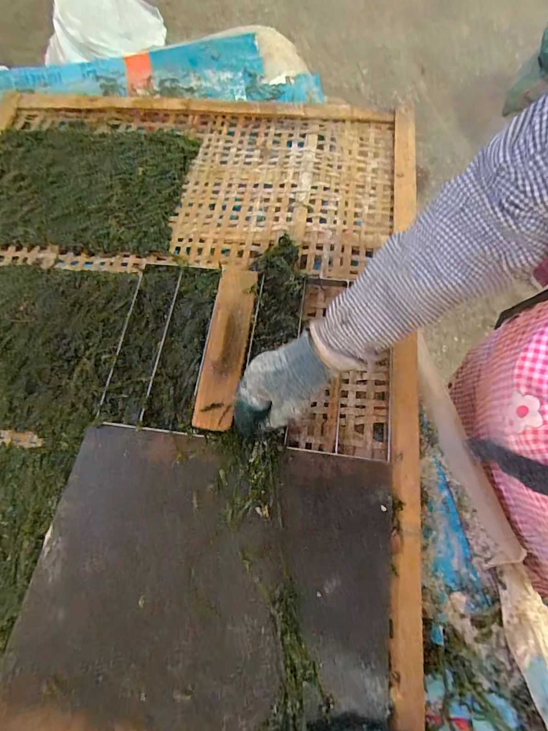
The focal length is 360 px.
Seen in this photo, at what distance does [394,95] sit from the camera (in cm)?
176.2

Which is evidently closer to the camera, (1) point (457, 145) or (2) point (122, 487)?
(2) point (122, 487)

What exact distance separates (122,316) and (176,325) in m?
0.08

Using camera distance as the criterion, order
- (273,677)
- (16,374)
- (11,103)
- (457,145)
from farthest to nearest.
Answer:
1. (457,145)
2. (11,103)
3. (16,374)
4. (273,677)

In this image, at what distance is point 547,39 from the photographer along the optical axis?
1211mm

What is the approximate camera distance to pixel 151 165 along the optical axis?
61.2 centimetres

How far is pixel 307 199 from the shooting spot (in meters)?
0.59

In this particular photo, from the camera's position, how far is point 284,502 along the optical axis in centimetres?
40.3

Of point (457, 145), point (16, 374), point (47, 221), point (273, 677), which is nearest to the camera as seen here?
point (273, 677)

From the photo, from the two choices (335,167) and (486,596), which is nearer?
(486,596)

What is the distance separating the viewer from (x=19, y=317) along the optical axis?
0.52m

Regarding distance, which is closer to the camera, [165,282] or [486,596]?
[486,596]

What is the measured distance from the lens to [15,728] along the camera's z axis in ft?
1.17

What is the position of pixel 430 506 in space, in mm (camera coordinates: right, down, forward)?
(187, 168, 430)

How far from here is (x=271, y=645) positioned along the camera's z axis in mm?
347

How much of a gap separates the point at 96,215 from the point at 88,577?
51.4 cm

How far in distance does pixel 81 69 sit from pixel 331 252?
2.184ft

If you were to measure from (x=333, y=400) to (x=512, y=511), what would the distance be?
261 millimetres

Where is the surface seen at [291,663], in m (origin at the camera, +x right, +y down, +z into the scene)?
(0.016, 0.279, 0.339)

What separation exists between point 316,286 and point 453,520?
1.142 feet

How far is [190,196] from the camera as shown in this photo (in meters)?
0.61

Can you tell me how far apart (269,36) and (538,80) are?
110.5cm

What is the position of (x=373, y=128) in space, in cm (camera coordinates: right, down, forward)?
(18.2, -43.3, 65.9)
